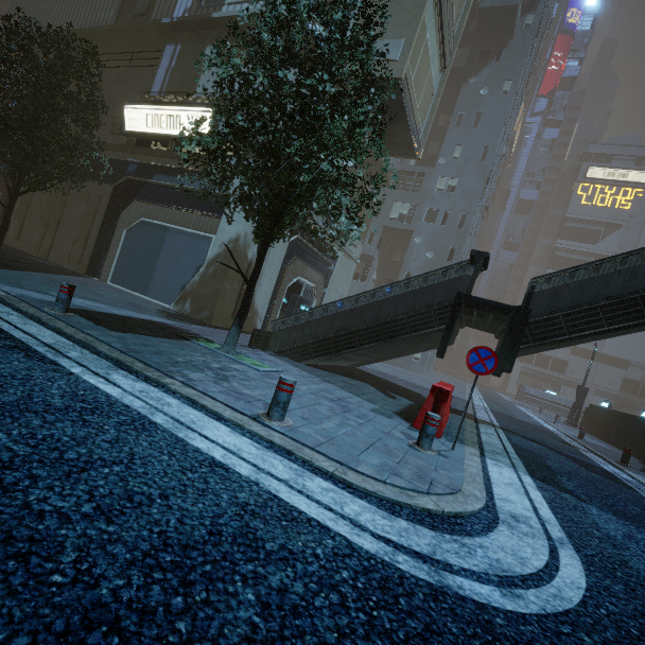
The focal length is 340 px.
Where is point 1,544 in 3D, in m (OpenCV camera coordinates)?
(-1.45, 1.00, 1.52)

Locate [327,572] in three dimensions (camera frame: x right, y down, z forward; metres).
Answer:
(0.03, 1.49, 2.01)

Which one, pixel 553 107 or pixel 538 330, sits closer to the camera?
pixel 538 330

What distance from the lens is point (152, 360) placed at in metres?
5.19

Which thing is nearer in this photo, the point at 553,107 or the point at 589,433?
the point at 589,433

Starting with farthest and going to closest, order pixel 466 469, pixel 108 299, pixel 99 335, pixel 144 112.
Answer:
pixel 144 112, pixel 108 299, pixel 99 335, pixel 466 469

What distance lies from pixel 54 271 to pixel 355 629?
1621 centimetres

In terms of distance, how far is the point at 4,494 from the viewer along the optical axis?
180 centimetres

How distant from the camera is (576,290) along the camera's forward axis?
7.87 m

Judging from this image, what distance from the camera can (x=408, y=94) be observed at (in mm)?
15750

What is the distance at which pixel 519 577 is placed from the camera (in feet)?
8.64

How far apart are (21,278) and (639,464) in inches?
893

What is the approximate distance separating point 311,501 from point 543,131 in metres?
82.6

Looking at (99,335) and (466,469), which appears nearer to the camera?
(466,469)

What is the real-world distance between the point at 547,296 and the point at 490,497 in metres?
5.70

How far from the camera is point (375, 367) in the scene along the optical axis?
1810 centimetres

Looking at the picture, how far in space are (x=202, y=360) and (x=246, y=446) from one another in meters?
3.33

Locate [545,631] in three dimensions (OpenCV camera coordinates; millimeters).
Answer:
(1409, 1952, 2119)

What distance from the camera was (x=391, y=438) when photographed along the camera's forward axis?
523 cm

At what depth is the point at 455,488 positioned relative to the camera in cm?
398

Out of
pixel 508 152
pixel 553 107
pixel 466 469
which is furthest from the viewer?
pixel 553 107

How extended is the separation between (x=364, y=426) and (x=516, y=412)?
749 inches

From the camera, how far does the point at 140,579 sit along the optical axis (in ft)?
5.16
